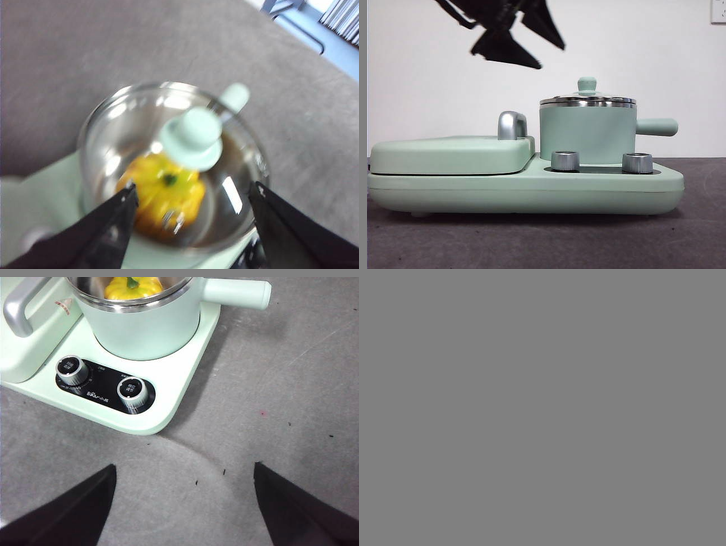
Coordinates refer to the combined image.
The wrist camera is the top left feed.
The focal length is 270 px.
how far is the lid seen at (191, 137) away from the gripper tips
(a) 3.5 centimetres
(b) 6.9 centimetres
b

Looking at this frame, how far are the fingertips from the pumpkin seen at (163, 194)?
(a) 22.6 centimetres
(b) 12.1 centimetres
b

